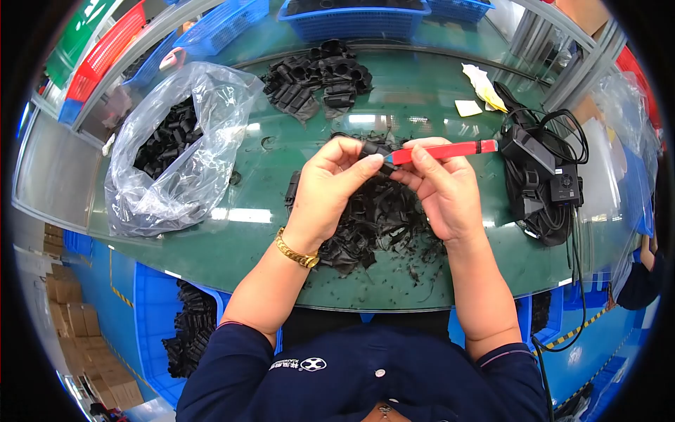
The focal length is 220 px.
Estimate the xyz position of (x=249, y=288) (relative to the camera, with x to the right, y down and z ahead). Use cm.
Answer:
(-12.5, 11.2, 25.8)

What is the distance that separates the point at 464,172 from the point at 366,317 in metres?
0.460

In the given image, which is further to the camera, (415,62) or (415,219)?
(415,62)

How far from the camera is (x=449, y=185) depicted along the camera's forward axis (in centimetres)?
20.1

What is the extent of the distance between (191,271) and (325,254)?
0.323 m

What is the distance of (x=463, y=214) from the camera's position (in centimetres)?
20.1

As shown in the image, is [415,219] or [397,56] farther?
[397,56]

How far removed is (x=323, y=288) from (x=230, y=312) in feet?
0.513

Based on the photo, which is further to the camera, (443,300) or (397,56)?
(397,56)

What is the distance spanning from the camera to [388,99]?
78.7cm

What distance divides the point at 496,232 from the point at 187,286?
1009mm

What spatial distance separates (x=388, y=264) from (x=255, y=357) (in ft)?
0.783

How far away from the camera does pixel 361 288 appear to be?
325 millimetres

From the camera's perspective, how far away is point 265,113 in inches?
19.27

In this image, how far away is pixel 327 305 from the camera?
32.3cm

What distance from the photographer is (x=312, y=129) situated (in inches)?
15.96

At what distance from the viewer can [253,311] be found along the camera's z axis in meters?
0.255

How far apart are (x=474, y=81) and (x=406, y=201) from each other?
0.366 meters

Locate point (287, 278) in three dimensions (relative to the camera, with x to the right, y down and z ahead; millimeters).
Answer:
(-69, 90, 253)

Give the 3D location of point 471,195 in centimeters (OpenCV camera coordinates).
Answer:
(13.8, -1.1, 20.2)

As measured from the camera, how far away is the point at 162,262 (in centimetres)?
38.3
